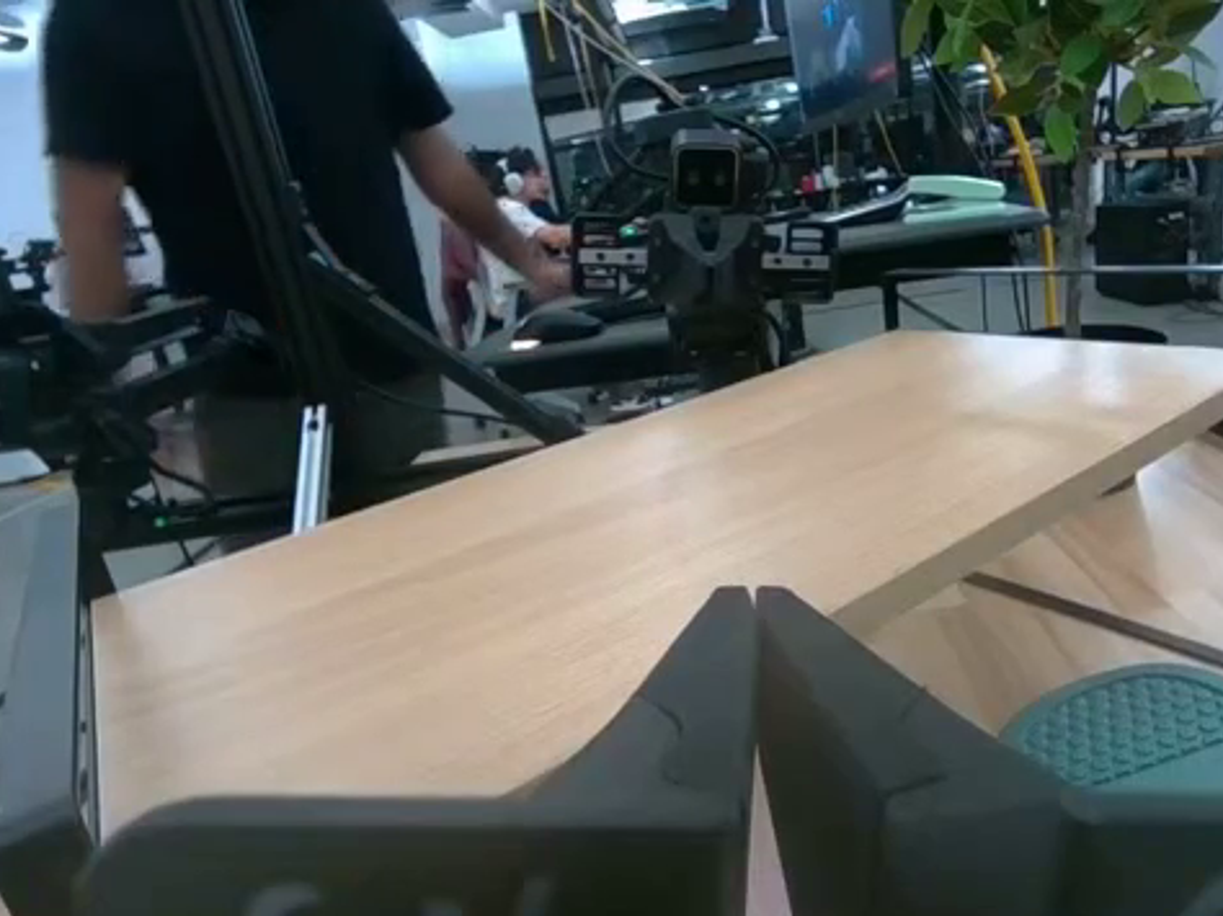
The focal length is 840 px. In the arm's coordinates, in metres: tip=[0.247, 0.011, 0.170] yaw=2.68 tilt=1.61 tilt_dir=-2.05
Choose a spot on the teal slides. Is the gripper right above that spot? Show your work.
Teal slides: at (1180, 736)
Going straight down, the gripper lands at: (805, 884)
Error right in the image ~ 0.114 m
Error up in the image ~ 0.105 m
Image right, in the arm's axes = (cos(yaw), sin(yaw)) = (cos(2.68), sin(2.68)) = (-0.895, 0.445)
Image up, in the arm's axes = (-sin(yaw), cos(yaw)) = (-0.445, -0.895)
Move = error right * image right + error up * image up = 0.114 * (-0.895, 0.445) + 0.105 * (-0.445, -0.895) = (-0.149, -0.043) m
Goal = tip + move = (0.247, 0.011) + (-0.149, -0.043) = (0.098, -0.032) m
Distance to move = sqrt((-0.149)**2 + (-0.043)**2) = 0.155 m
Lined up (within 0.02 m)? 0.155 >= 0.02, so no
